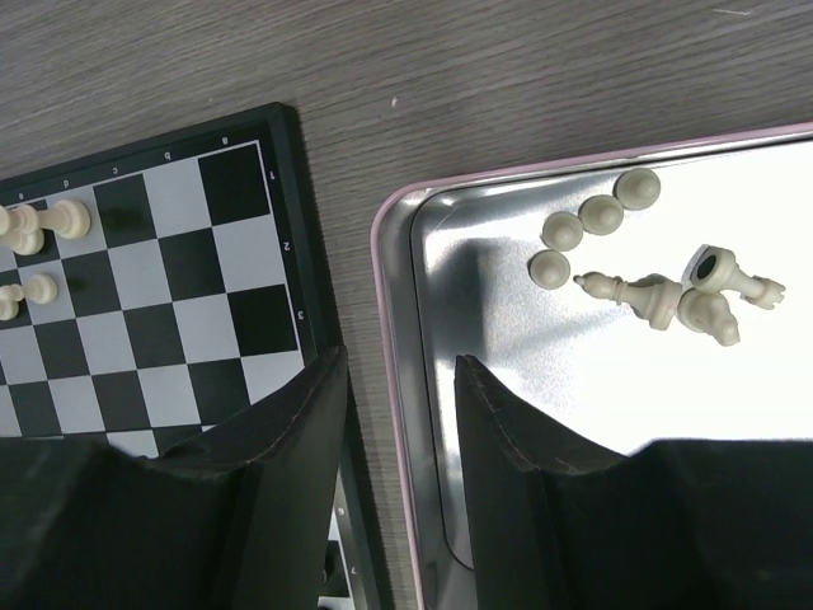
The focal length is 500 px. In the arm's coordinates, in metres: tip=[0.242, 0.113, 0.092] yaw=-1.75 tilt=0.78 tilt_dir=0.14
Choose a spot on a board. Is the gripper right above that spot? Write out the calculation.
Board: pixel (175, 323)
Going straight down, the gripper lands at: (452, 322)
Error right in the picture ≈ -0.135 m
Error up in the picture ≈ -0.005 m
Picture right, in the arm's axes = (cos(yaw), sin(yaw)) = (cos(-1.75), sin(-1.75)) = (-0.178, -0.984)
Picture up, in the arm's axes = (-sin(yaw), cos(yaw)) = (0.984, -0.178)
Move = error right · picture right + error up · picture up = -0.135 · (-0.178, -0.984) + (-0.005) · (0.984, -0.178) = (0.019, 0.134) m
Target = tip + move = (0.242, 0.113) + (0.019, 0.134) = (0.261, 0.247) m
Length of the move = √(0.019² + 0.134²) = 0.135 m
Lined up (within 0.02 m)? 0.135 ≥ 0.02, so no
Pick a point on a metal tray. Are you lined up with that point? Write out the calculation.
Metal tray: pixel (455, 240)
Going straight down, the gripper lands at: (452, 322)
Error right in the picture ≈ 0.000 m
Error up in the picture ≈ 0.037 m
Picture right, in the arm's axes = (cos(yaw), sin(yaw)) = (cos(-1.75), sin(-1.75)) = (-0.178, -0.984)
Picture up, in the arm's axes = (-sin(yaw), cos(yaw)) = (0.984, -0.178)
Move = error right · picture right + error up · picture up = 0.000 · (-0.178, -0.984) + 0.037 · (0.984, -0.178) = (0.036, -0.007) m
Target = tip + move = (0.242, 0.113) + (0.036, -0.007) = (0.278, 0.106) m
Length of the move = √(0.036² + (-0.007)²) = 0.037 m
Lined up (within 0.02 m)? 0.037 ≥ 0.02, so no
